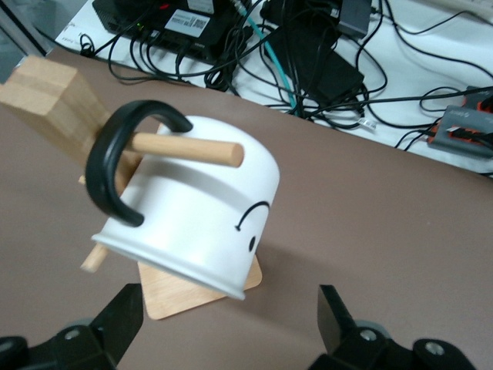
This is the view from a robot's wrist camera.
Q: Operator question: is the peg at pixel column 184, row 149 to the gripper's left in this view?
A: yep
